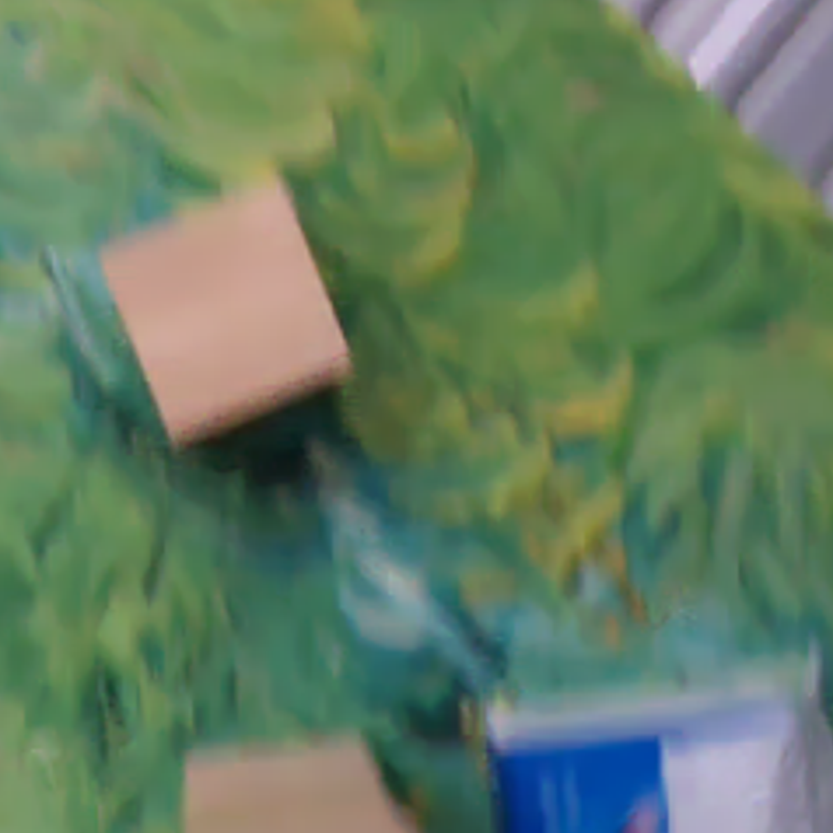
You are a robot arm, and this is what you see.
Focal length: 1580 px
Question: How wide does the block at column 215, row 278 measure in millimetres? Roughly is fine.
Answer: about 59 mm

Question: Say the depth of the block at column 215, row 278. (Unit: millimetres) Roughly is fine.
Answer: about 475 mm

